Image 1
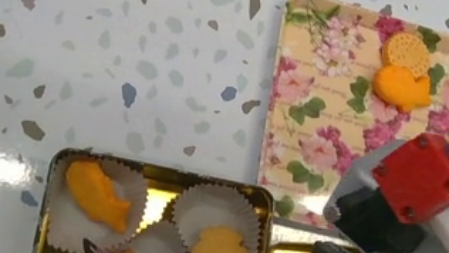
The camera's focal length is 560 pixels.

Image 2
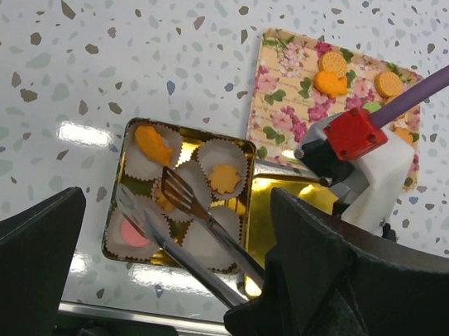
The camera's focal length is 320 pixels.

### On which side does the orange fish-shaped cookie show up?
right

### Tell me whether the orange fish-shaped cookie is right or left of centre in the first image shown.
right

